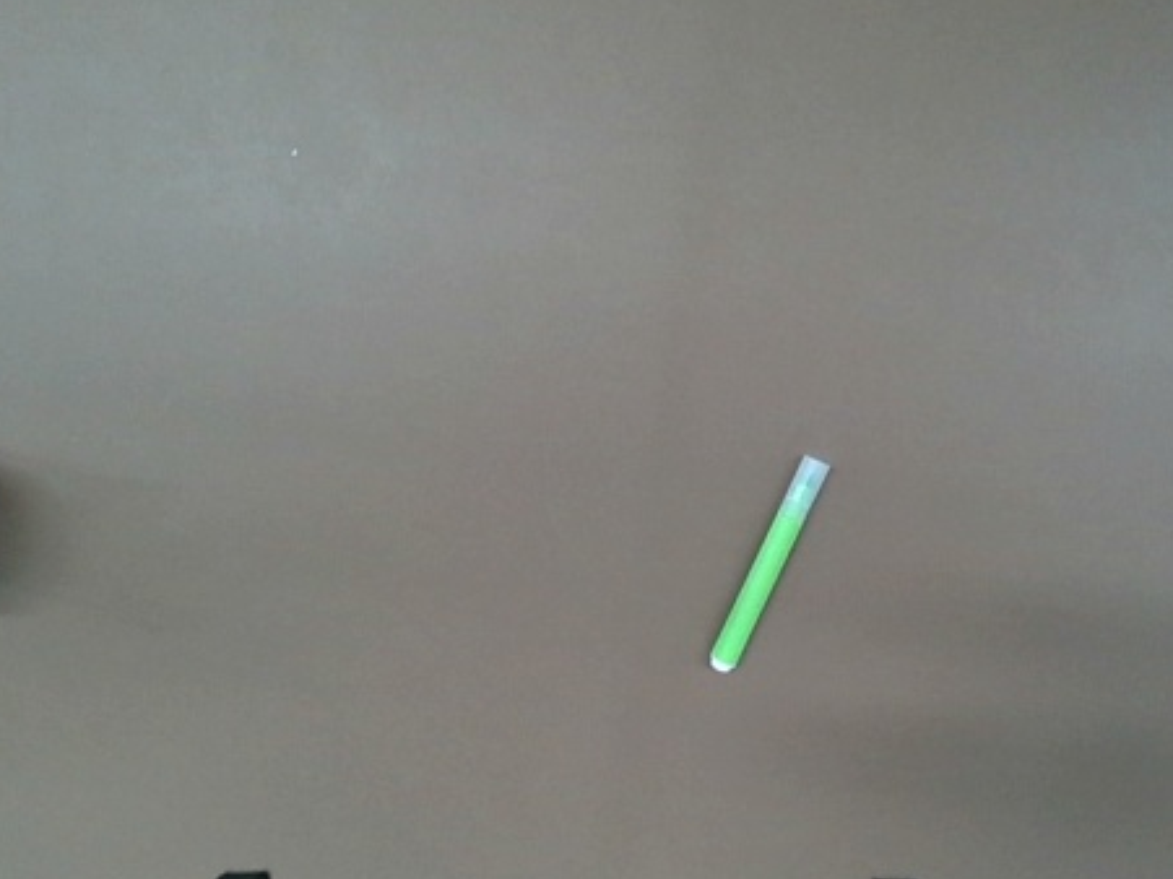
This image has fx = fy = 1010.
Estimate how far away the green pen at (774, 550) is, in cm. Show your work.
Physical size ~ 13.4 cm
Opposite edges: (718, 670), (818, 459)
Apparent size = sqrt((818 - 718)**2 + (670 - 459)**2) = 233 px
Depth = focal length * physical size / apparent size = 1010 * 13.4 / 233 = 58.1 cm
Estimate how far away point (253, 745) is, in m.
0.62
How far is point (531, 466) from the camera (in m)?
0.57
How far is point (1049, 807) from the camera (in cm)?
59.4
